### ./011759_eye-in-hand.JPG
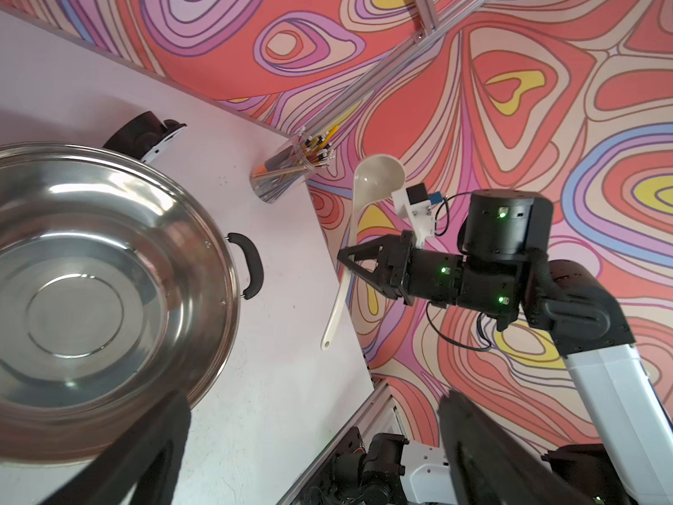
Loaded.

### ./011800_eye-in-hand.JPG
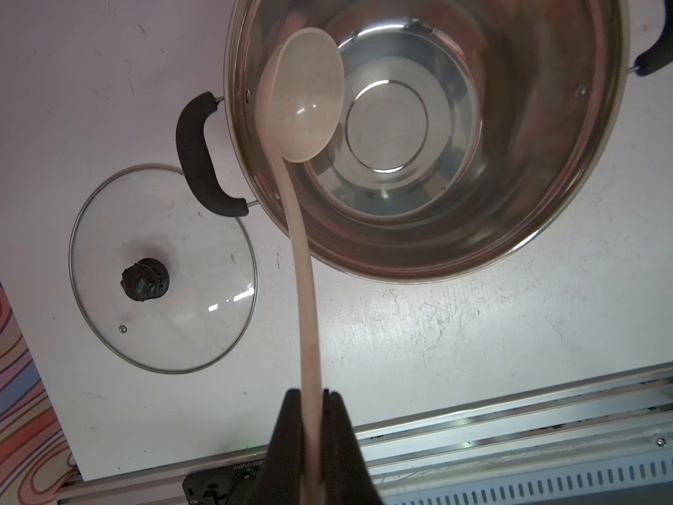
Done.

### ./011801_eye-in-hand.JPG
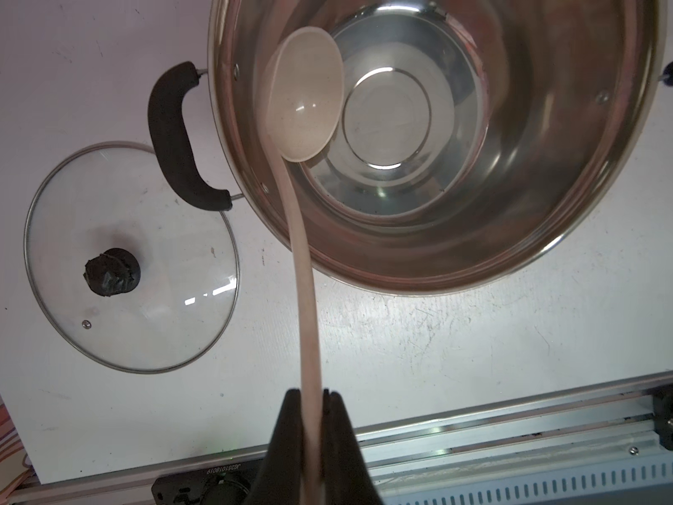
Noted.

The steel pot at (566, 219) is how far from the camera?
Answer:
I'd estimate 202 millimeters.
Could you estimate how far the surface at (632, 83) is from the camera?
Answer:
Its depth is about 188 millimeters.
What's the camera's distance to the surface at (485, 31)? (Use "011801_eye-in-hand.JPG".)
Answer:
Depth: 254 millimeters.
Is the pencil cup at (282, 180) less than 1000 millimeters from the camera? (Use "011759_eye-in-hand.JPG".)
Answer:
Yes
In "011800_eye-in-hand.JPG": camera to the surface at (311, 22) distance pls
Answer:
Approximately 239 millimeters.
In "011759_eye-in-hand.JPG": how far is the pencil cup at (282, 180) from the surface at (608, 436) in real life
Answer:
About 581 millimeters apart.
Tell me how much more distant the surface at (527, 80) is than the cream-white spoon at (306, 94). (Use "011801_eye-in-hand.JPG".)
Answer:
Looks like 41 millimeters.
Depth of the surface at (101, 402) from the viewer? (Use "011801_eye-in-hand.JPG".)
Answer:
Its depth is about 341 millimeters.
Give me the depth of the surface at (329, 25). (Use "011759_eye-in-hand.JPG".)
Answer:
I'd say 606 millimeters.
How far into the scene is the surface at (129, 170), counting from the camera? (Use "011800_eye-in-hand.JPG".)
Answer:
323 millimeters.
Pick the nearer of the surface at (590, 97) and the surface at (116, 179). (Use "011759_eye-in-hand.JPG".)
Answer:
The closer one is the surface at (116, 179).
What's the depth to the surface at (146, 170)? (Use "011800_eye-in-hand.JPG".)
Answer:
323 millimeters from the camera.
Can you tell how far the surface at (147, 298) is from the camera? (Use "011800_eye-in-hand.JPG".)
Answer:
Roughly 305 millimeters from the viewpoint.
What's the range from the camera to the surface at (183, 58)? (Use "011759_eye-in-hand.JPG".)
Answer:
520 millimeters, roughly.
